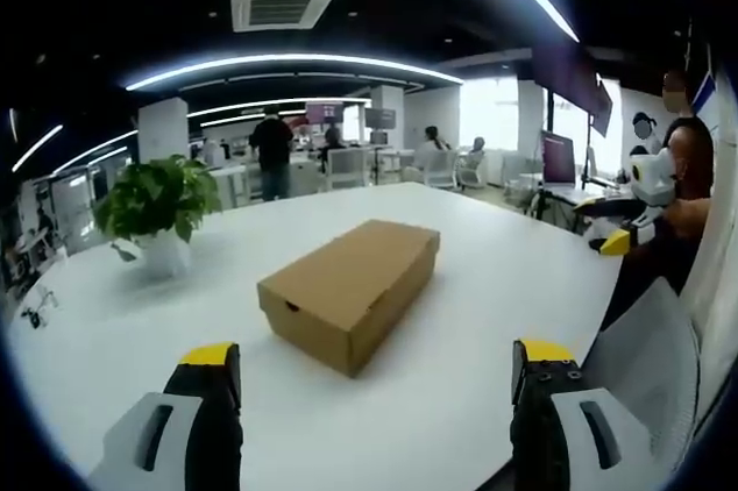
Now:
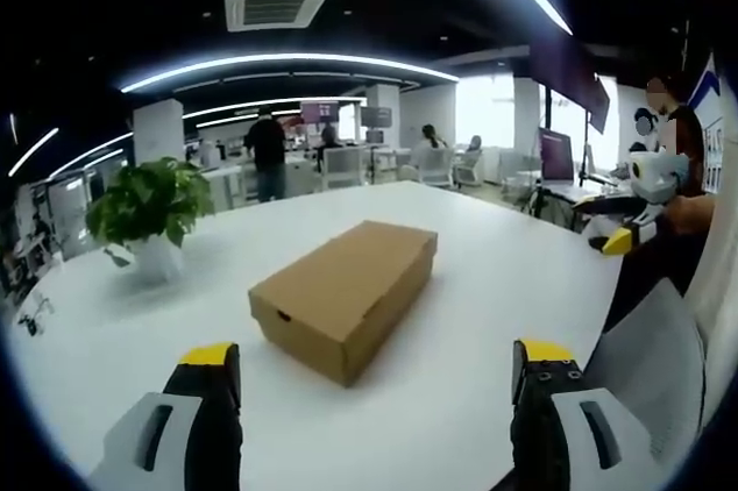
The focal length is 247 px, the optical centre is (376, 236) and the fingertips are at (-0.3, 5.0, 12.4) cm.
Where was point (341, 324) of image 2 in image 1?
[347, 315]
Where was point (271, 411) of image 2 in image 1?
[277, 401]
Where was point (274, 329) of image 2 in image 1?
[281, 321]
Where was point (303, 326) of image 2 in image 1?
[310, 316]
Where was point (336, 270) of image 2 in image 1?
[342, 265]
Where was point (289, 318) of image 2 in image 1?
[297, 308]
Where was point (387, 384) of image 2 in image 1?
[389, 377]
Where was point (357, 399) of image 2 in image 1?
[361, 391]
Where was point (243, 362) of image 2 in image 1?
[245, 360]
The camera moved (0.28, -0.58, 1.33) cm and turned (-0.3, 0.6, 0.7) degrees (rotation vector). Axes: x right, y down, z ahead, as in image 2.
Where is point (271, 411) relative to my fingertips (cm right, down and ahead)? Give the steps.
In image 1: (277, 401)
Lens distortion: too large to triangulate
Depth: about 20.9 cm
Right of the camera: about -12.0 cm
Down from the camera: about 19.9 cm
Offset = (right, down, depth) - fingertips = (-12.0, 19.9, 20.9) - (-0.3, 5.0, 12.4) = (-11.7, 14.9, 8.5) cm
Between the fingers? no
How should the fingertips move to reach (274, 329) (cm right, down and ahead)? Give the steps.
In image 1: (281, 321)
Lens distortion: too large to triangulate
Depth: about 28.0 cm
Right of the camera: about -13.2 cm
Down from the camera: about 12.0 cm
Offset = (right, down, depth) - fingertips = (-13.2, 12.0, 28.0) - (-0.3, 5.0, 12.4) = (-12.9, 7.0, 15.6) cm
Between the fingers? no
